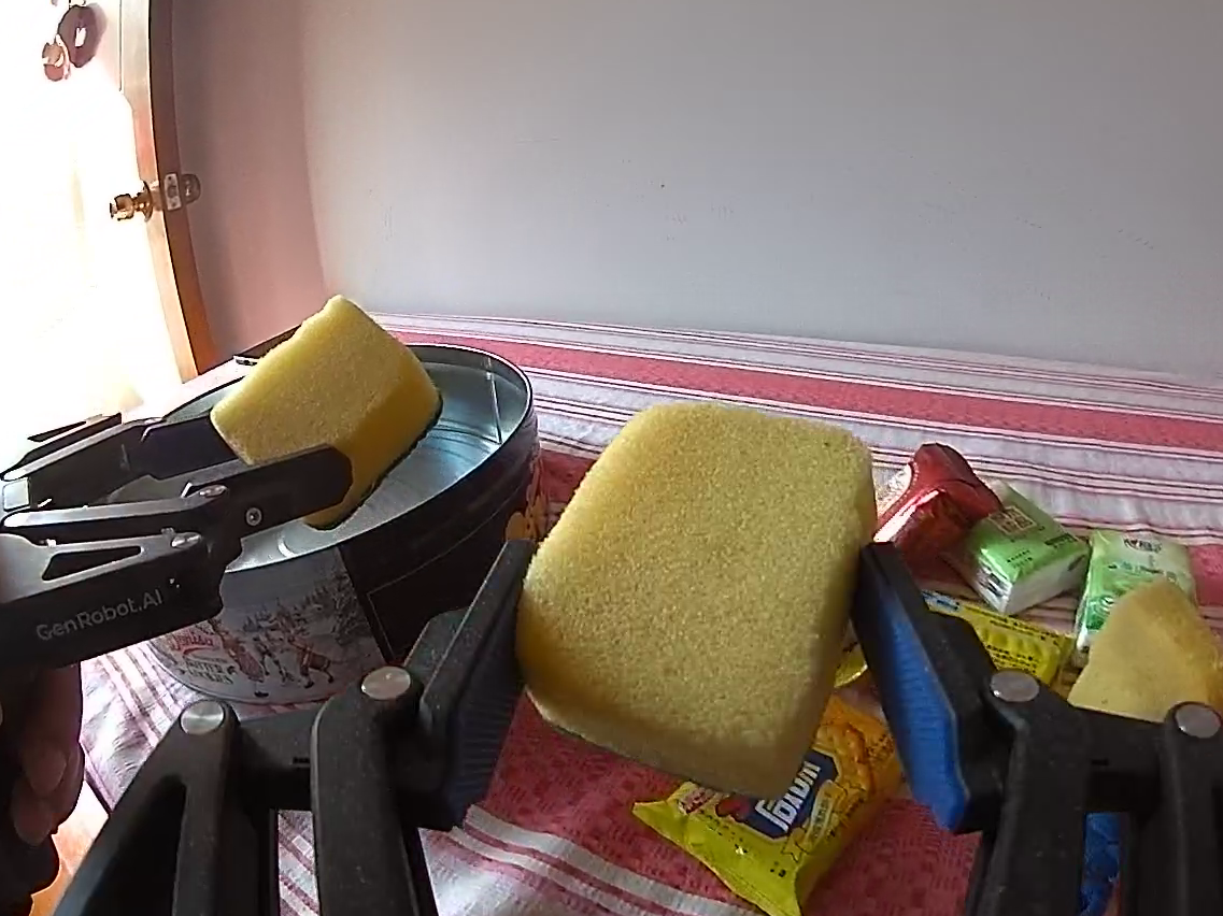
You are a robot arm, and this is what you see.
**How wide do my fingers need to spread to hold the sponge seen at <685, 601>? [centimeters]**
5.1 cm.

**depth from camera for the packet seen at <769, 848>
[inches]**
5.9 in.

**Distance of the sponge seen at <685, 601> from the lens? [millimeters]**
98 mm.

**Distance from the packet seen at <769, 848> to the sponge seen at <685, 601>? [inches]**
4.3 in.

